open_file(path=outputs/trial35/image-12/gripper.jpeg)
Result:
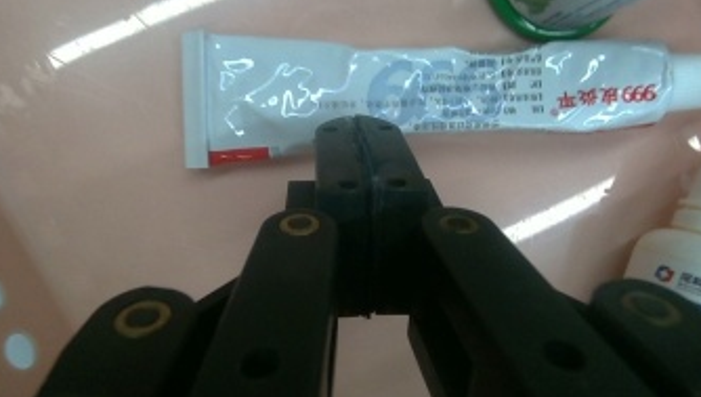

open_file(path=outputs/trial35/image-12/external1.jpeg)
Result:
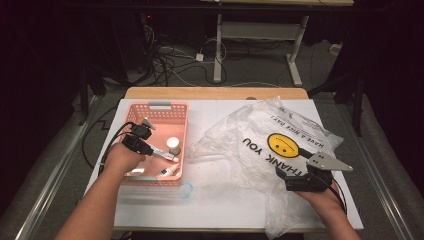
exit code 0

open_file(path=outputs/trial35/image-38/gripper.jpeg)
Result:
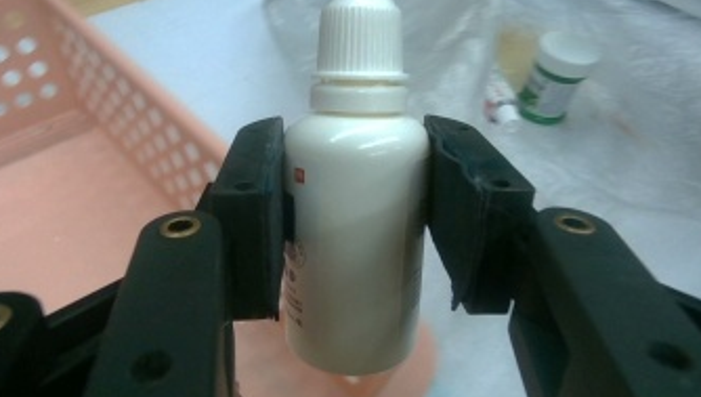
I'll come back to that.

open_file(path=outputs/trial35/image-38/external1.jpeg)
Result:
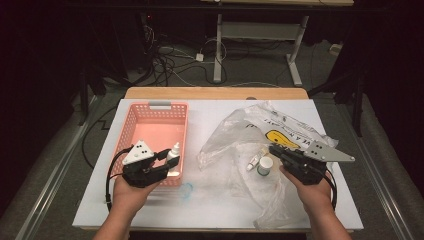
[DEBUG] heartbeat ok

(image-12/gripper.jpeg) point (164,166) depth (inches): 4.8
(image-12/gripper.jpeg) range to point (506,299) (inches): 2.4
